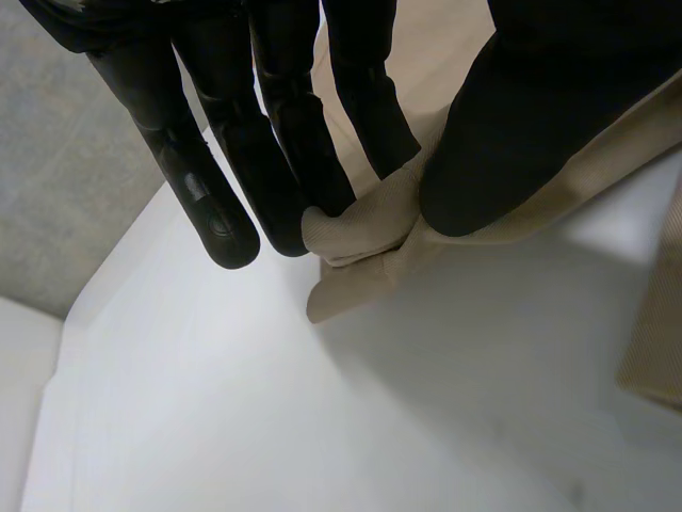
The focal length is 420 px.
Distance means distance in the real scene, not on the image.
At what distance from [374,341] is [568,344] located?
72 millimetres

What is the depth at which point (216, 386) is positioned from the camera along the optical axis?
9.03 inches

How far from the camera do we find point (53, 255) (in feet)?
1.84

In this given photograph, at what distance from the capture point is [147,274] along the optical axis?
41.5 centimetres

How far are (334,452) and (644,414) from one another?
0.326 ft

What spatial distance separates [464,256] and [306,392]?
0.09 metres

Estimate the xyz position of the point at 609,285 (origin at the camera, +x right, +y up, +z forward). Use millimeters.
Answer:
(80, -8, 124)

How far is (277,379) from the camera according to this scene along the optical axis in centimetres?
19.9

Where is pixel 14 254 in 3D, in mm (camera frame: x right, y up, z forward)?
(-428, 7, 541)

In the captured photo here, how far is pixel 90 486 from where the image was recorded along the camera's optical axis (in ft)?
0.89

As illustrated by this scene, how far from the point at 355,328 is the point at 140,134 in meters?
0.50

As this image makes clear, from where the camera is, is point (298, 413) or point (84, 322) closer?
point (298, 413)

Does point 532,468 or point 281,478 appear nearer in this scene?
point 532,468

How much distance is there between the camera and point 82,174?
0.54m

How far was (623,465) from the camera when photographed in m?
0.10

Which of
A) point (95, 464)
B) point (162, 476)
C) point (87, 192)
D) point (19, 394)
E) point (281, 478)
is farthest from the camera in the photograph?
point (87, 192)

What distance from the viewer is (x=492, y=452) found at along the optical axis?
0.12 metres

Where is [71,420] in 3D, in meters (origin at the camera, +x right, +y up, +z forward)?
(-0.231, -0.138, 0.354)

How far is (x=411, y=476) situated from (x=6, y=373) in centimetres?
49.9

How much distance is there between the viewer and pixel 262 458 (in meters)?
0.18

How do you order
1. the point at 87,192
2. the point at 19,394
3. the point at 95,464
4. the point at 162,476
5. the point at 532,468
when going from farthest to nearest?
the point at 87,192
the point at 19,394
the point at 95,464
the point at 162,476
the point at 532,468

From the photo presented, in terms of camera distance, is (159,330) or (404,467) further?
(159,330)

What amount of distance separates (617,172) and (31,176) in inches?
24.28
